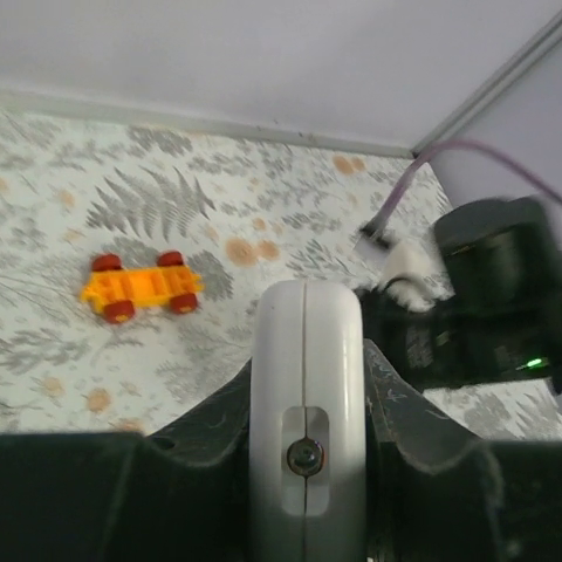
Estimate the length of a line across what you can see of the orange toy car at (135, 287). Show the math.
Physical span ≈ 11.5 cm
Endpoints: (83, 290), (202, 285)
Span in pixels = sqrt((202 - 83)^2 + (290 - 285)^2) = 119 px
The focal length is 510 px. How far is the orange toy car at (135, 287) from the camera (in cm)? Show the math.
Depth = focal length * physical span / span in pixels = 510 * 11.5 / 119 = 49.3 cm
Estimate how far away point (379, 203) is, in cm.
82.5
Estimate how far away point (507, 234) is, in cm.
27.6
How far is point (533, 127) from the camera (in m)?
0.857
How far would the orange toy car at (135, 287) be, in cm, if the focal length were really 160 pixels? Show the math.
Depth = focal length * physical span / span in pixels = 160 * 11.5 / 119 = 15.5 cm
